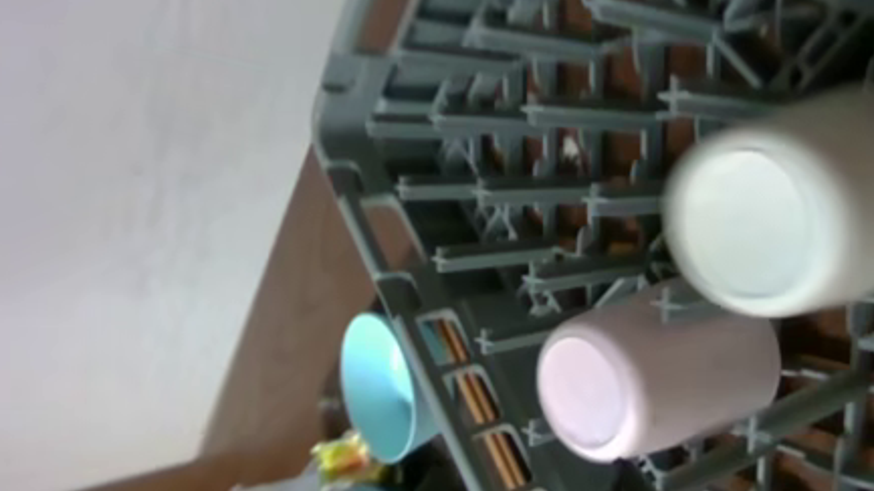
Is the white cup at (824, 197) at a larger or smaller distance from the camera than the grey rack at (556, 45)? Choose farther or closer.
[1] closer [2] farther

[1]

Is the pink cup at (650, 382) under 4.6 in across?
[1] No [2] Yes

[2]

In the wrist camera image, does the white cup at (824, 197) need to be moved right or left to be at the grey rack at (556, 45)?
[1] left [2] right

[1]

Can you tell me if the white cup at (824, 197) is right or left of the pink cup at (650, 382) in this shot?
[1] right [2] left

[1]

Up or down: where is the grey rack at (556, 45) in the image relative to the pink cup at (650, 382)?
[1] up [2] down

[1]

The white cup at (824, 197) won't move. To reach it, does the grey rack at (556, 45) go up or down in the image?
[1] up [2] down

[2]

